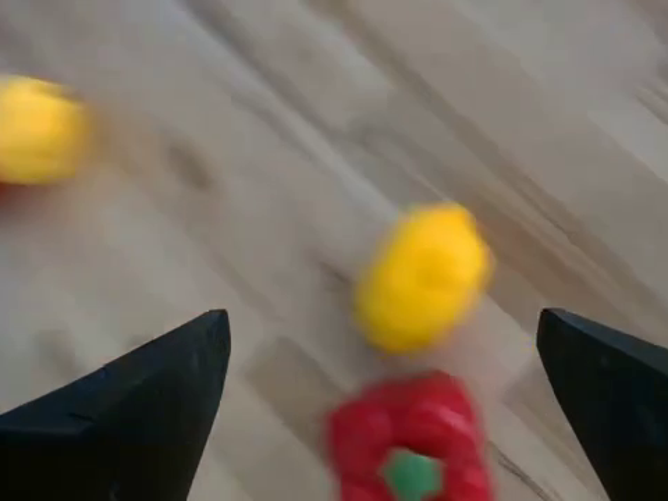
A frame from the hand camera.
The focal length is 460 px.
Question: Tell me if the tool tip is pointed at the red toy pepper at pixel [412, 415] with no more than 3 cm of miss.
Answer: no

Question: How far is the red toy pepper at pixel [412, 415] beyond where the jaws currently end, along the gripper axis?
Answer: Approx. 39 mm.

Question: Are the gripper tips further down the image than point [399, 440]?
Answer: No.

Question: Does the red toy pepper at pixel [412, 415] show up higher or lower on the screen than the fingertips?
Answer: Lower.

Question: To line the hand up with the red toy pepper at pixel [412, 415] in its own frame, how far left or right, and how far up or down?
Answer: 12 mm to the right; 59 mm down.

